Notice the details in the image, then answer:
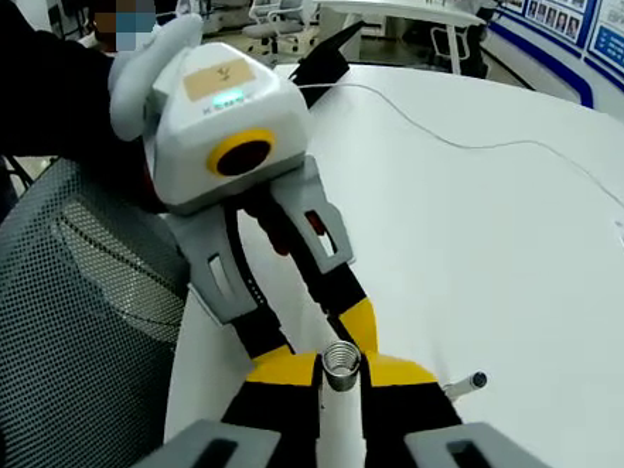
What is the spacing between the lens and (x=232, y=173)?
114 millimetres

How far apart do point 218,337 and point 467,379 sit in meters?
0.19

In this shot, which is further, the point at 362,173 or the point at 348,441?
the point at 362,173

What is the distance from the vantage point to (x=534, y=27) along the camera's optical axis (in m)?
1.96

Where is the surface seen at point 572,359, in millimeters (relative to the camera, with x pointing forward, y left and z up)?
(188, -246, -130)

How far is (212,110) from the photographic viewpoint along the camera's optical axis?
0.09 meters

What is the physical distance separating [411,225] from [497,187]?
15.2 cm

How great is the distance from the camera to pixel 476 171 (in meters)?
0.36

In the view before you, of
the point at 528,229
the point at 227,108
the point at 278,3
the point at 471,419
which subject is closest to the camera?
the point at 227,108

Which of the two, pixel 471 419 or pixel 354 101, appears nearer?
pixel 471 419

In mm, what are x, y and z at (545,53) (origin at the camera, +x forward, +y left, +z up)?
(1913, -2330, 1825)

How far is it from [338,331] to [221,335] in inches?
4.86

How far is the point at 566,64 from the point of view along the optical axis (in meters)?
1.66

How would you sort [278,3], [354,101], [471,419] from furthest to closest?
[278,3] > [354,101] > [471,419]

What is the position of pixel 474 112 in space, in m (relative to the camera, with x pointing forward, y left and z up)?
(0.467, -0.302, 0.227)

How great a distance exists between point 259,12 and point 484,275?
284.6 centimetres

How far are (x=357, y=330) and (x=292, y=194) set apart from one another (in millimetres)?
81

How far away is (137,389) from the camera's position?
215 millimetres

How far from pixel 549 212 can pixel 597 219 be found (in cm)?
10.9

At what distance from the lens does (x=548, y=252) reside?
0.881ft

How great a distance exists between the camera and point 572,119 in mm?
489

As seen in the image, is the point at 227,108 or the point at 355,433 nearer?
the point at 227,108

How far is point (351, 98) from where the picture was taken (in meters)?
0.49
